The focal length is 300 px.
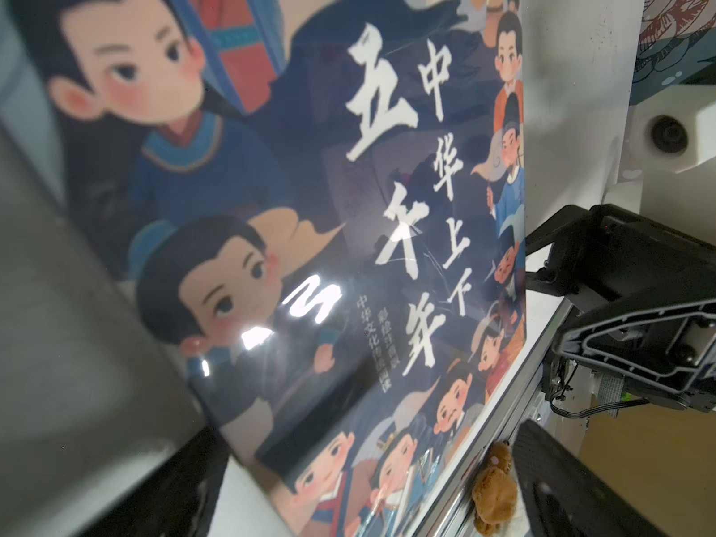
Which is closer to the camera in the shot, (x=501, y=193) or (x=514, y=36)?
(x=514, y=36)

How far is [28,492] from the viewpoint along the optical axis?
7.2cm

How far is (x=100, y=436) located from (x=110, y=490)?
0.015 metres

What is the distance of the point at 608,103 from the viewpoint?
0.375 metres

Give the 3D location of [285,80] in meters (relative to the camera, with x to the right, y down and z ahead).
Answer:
(-0.015, -0.037, 0.064)

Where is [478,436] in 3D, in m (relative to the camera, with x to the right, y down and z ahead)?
(0.108, 0.140, 0.269)

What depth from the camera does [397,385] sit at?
0.114m

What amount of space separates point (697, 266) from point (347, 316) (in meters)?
0.185

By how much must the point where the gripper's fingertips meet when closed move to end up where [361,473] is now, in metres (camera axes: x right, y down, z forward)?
(-0.002, 0.019, 0.013)

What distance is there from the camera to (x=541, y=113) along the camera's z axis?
0.756ft

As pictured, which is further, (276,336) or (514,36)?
(514,36)

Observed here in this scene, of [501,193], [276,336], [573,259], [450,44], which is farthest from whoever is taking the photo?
[573,259]

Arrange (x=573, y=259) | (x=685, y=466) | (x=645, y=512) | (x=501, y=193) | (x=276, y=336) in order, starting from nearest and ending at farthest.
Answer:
(x=276, y=336), (x=501, y=193), (x=573, y=259), (x=685, y=466), (x=645, y=512)

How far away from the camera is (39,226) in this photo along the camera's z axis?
6.4 cm

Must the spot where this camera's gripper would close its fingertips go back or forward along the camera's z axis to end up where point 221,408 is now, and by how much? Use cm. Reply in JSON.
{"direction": "back", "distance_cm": 2.5}

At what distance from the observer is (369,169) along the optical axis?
0.084 metres

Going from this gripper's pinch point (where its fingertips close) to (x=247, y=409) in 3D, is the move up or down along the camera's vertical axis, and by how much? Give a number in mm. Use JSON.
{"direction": "up", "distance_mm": 17}

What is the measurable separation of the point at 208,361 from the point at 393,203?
63 mm

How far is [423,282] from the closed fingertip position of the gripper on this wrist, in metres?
0.053

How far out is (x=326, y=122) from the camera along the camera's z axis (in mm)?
72

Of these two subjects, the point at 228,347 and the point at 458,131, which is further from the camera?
the point at 458,131

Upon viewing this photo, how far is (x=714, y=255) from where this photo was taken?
0.151 m

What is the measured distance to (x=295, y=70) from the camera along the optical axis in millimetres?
65

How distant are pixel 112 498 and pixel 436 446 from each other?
0.409ft

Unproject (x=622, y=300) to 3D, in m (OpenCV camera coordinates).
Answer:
(0.134, 0.015, 0.147)

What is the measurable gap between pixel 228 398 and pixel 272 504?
0.121 ft

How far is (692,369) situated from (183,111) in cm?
23.7
